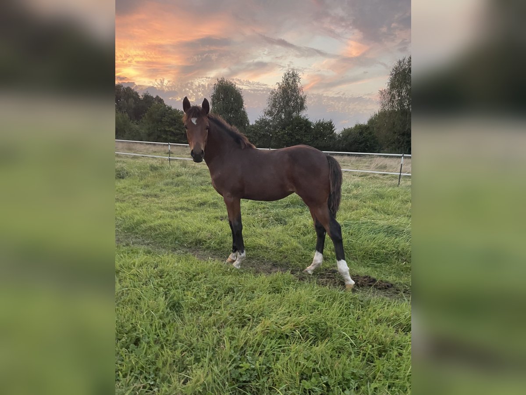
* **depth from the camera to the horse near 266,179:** 2.716 m
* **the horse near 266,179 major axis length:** 2.100 m
